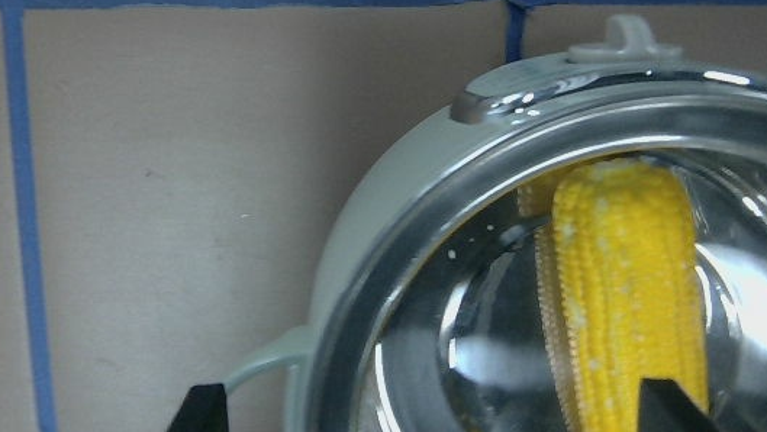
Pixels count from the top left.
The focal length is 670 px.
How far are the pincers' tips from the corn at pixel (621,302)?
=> Distance from the claw tips to the corn at pixel (621,302) is estimated at 4.4 in.
